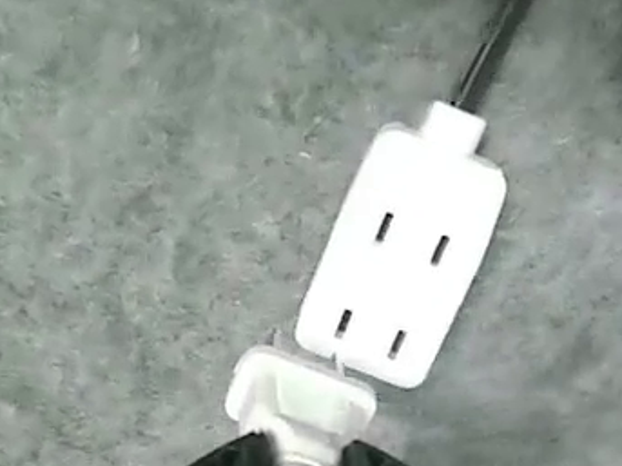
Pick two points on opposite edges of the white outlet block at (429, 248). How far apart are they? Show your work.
Real span ≈ 3.0 cm
Endpoints: (340, 213), (479, 269)
Apparent span = √((479 − 340)² + (269 − 213)²) = 150 px
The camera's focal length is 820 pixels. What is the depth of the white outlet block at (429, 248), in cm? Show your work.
Depth = focal length × real span / apparent span = 820 × 3.0 / 150 = 16.4 cm
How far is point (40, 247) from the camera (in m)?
0.189
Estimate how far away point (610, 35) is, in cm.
16.2
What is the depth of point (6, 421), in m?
0.212
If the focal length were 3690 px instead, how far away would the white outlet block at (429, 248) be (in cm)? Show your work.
Depth = focal length × real span / apparent span = 3690 × 3.0 / 150 = 73.8 cm
